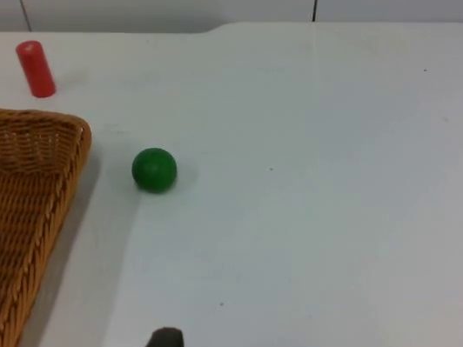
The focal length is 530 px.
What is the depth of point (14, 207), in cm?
49.9
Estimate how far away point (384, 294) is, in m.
0.430
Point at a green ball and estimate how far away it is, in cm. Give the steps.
Position in the image: (154, 165)
Endpoints: (131, 170), (177, 170)
Apparent size = 177 - 131 = 46 px
Actual size ≈ 4.3 cm
Depth = focal length × actual size / apparent size = 530 × 4.3 / 46 = 49.5 cm
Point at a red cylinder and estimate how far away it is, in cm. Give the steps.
Position in the image: (30, 54)
Endpoints: (26, 41), (46, 96)
Apparent size = √((46 - 26)² + (96 - 41)²) = 59 px
Actual size ≈ 6.4 cm
Depth = focal length × actual size / apparent size = 530 × 6.4 / 59 = 57.5 cm
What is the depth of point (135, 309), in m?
0.429
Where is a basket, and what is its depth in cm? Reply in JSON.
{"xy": [5, 167], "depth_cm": 53.8}
